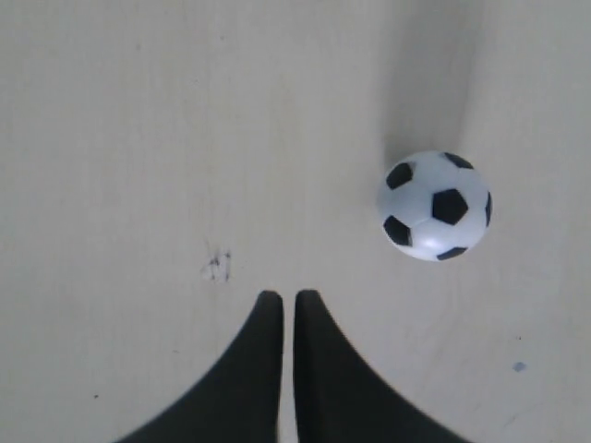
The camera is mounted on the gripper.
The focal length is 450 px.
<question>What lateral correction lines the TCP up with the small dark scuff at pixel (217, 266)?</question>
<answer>left by 27 millimeters</answer>
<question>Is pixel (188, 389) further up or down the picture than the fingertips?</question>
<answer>down</answer>
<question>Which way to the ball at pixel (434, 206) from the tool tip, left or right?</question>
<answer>right</answer>
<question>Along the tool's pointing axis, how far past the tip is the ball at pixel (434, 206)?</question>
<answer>23 millimeters</answer>
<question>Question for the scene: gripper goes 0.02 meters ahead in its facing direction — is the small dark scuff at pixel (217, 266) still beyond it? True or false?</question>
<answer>true</answer>
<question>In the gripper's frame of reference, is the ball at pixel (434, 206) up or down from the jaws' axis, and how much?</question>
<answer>up by 24 millimeters</answer>
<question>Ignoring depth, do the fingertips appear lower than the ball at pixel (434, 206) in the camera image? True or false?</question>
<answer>true</answer>
